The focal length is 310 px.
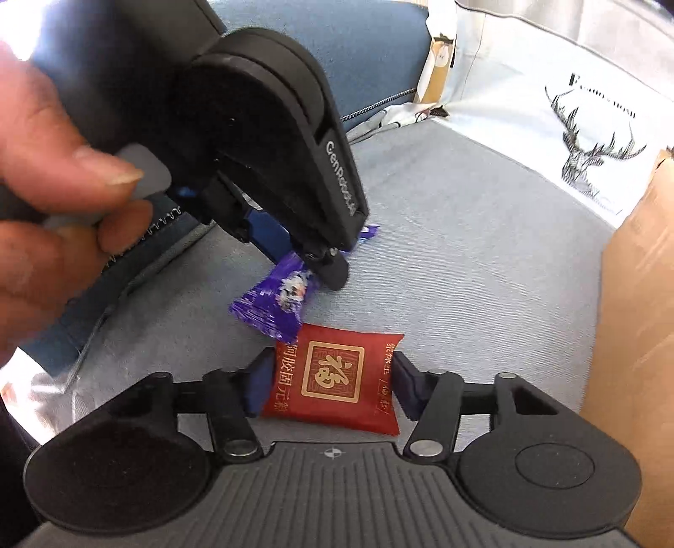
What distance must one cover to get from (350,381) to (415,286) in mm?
98

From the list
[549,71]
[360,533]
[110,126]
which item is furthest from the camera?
[549,71]

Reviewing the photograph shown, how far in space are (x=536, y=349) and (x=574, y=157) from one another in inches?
14.22

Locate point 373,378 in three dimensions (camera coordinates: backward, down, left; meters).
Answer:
(-0.133, 0.041, -0.017)

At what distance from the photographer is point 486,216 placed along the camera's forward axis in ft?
0.85

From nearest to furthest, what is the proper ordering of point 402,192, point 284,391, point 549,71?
point 284,391, point 402,192, point 549,71

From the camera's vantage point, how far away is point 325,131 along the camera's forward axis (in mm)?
78

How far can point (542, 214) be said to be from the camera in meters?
0.27

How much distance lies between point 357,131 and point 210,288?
23.3cm

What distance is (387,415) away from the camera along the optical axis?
0.423ft

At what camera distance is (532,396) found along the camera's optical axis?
7.2 centimetres

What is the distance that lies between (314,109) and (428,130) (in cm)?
35.0

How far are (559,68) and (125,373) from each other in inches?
25.05

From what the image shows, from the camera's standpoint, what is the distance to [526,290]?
0.21m

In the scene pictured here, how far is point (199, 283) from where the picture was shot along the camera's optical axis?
202 mm

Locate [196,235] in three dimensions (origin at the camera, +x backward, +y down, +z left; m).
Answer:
(-0.217, -0.036, 0.102)

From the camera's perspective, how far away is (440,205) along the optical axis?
0.864 ft

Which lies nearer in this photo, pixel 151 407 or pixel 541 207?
pixel 151 407

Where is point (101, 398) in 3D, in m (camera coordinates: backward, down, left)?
(-0.148, 0.072, 0.146)

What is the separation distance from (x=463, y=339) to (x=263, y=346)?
12.3 cm

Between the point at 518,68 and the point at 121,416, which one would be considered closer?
the point at 121,416

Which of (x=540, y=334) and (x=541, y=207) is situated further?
(x=541, y=207)

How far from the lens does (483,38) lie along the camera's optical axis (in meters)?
0.35
